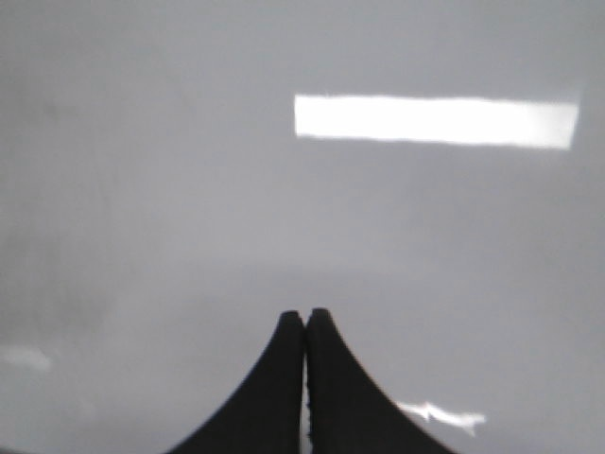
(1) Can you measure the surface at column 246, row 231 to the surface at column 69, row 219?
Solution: about 8.1cm
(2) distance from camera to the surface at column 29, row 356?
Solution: about 19.3cm
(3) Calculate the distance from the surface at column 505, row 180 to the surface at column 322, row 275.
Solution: about 8.4cm
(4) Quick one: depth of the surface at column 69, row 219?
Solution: about 20.8cm
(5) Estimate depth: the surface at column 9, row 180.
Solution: about 21.7cm
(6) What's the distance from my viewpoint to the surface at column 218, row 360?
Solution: about 18.4cm
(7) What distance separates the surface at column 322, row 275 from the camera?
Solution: about 18.8cm
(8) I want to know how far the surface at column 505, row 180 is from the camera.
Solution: about 18.9cm
